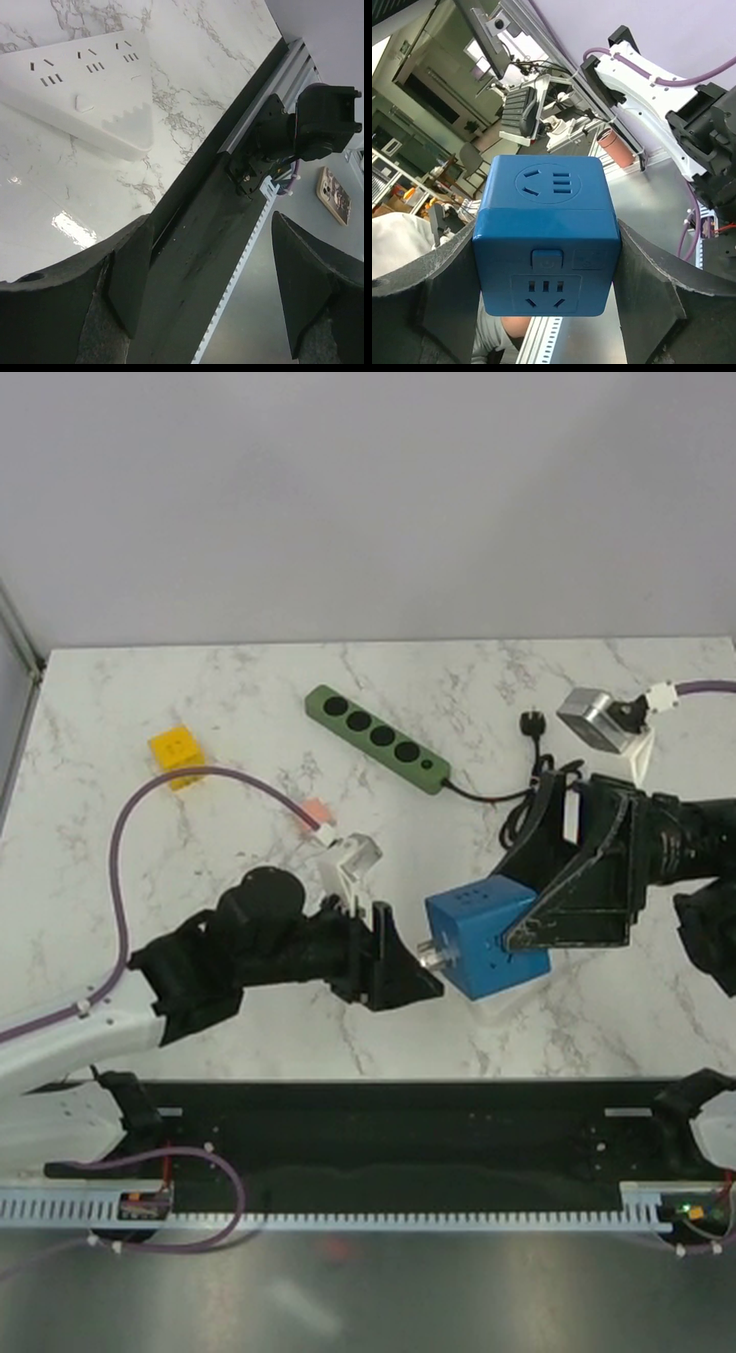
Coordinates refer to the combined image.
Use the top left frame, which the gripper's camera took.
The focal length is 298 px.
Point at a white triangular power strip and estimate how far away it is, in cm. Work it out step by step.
Location: (82, 91)
Edge pixels: (10, 106), (152, 93)
Span in pixels = sqrt((152 - 10)^2 + (106 - 93)^2) = 143 px
Real span: about 12.0 cm
Distance = focal length * real span / span in pixels = 298 * 12.0 / 143 = 25.0 cm
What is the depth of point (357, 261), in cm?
8.8
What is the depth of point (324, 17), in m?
0.594
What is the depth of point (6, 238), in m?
0.232
